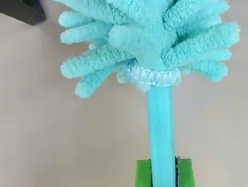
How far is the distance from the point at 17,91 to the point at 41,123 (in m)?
0.03

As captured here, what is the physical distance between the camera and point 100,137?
228mm

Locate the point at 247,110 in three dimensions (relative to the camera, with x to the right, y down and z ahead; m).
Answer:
(0.099, 0.013, 0.233)

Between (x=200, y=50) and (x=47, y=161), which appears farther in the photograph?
(x=47, y=161)

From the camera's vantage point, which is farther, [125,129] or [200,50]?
[125,129]

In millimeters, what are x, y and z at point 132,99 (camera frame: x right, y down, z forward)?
(6, 5, 226)

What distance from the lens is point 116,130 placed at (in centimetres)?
22.8

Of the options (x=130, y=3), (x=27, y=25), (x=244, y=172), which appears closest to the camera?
(x=130, y=3)

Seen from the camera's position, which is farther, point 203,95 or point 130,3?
point 203,95

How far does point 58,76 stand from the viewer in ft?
0.72

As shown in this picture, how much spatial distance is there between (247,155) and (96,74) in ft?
0.57

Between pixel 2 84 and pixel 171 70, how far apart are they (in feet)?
0.50

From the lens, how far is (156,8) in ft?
0.33

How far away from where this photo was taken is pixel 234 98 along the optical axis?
231mm

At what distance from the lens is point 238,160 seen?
9.36 inches

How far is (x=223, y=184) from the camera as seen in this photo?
240mm

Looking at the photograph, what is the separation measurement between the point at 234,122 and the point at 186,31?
0.489 ft

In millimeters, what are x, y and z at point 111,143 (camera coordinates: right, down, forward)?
(-9, 37, 229)

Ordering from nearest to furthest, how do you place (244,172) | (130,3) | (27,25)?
(130,3)
(27,25)
(244,172)

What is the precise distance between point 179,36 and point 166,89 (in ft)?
0.07

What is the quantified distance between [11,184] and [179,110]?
0.14 m

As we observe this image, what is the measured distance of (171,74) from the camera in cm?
11.0

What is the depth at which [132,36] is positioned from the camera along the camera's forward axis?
0.10 meters
